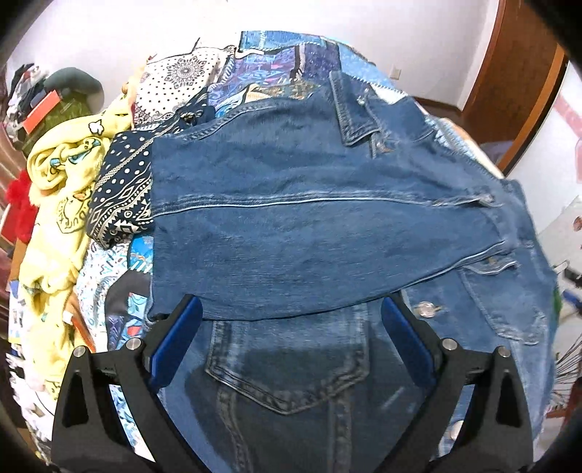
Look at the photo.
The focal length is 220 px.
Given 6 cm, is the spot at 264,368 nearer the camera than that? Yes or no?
no
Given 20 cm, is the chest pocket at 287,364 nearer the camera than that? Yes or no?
yes
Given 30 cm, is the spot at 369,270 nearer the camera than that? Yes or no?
yes
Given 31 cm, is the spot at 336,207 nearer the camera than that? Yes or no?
yes
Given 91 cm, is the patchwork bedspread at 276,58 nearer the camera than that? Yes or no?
yes
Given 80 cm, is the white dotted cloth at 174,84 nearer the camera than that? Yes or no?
yes
